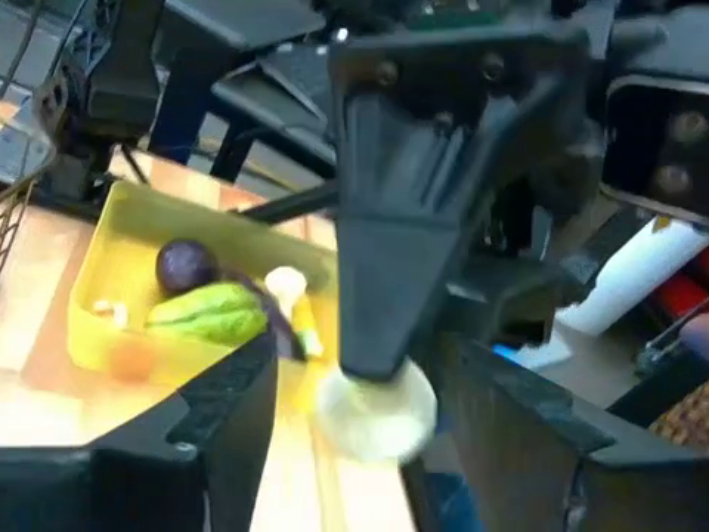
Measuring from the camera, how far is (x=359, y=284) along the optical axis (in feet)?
0.342

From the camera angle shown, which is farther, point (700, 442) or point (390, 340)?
point (700, 442)

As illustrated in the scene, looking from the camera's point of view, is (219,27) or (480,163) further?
(219,27)

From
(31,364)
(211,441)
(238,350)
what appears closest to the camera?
(211,441)

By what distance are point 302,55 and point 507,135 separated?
93.9cm

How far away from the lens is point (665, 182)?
0.466 feet

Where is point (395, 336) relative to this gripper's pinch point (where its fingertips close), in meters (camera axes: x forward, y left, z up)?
(-0.009, -0.006, 0.005)

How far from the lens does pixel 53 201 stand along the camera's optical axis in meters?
0.440

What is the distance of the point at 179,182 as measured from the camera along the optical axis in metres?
0.589

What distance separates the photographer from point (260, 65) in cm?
82.2

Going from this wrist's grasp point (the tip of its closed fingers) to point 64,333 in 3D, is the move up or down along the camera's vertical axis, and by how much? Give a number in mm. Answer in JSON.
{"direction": "down", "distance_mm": 33}

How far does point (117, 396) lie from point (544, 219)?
0.324m

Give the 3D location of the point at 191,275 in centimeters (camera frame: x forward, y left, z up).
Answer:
(43.2, 15.1, -0.9)

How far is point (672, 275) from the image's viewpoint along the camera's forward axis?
9.098ft

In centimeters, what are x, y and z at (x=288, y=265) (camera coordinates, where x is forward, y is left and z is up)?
(52.3, 7.3, 0.1)

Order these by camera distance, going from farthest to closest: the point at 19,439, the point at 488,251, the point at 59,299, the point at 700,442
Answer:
the point at 700,442, the point at 59,299, the point at 19,439, the point at 488,251

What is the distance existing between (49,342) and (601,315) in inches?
117.76

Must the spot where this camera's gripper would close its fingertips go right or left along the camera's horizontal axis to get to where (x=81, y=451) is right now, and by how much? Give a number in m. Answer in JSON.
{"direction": "left", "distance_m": 0.022}

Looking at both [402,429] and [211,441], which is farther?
[402,429]

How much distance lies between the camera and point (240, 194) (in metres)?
0.645

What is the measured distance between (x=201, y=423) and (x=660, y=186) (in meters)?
0.141

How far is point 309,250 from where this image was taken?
52.4 cm

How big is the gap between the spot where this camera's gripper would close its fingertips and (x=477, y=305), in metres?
0.050

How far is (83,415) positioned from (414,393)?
30.6cm

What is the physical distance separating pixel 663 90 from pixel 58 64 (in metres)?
0.448

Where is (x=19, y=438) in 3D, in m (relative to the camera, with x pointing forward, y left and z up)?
(0.290, 0.216, -0.111)

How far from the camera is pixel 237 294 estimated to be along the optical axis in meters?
0.415
